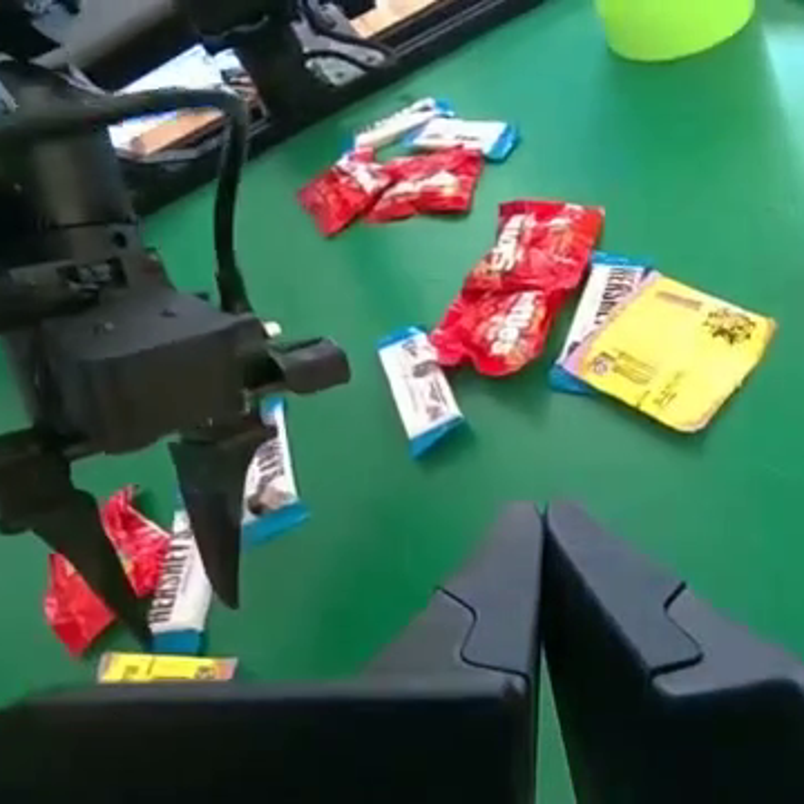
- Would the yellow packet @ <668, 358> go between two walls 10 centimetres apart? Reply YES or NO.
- YES.
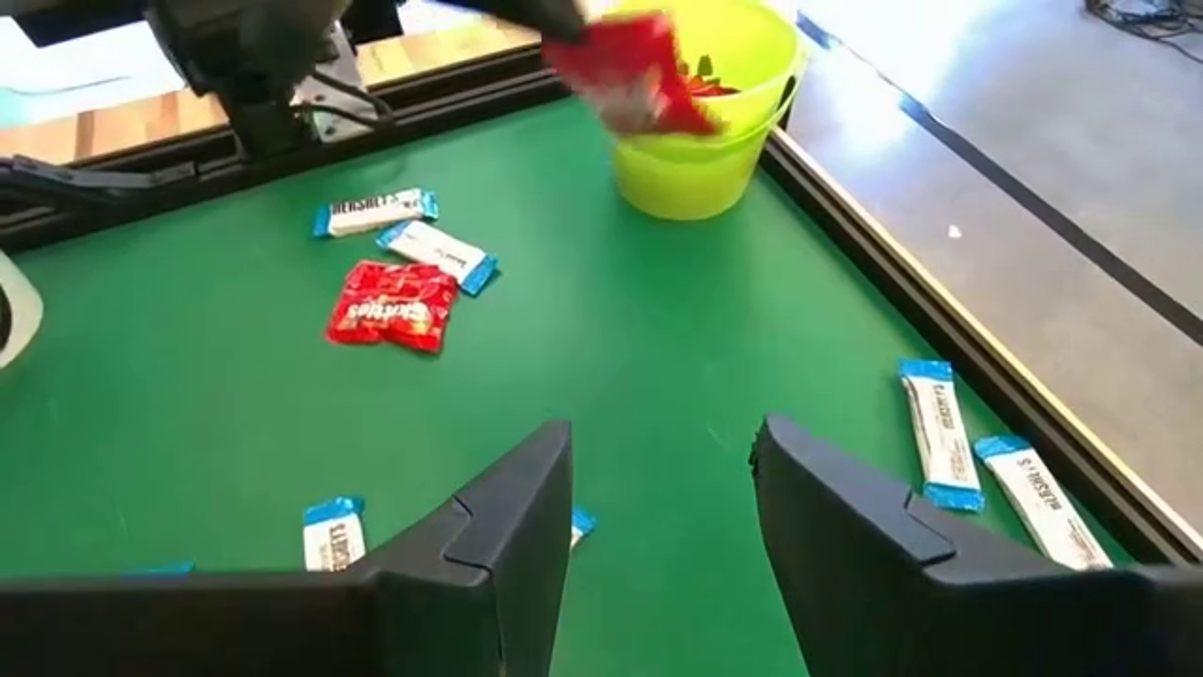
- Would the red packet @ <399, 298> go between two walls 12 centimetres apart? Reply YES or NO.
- YES.
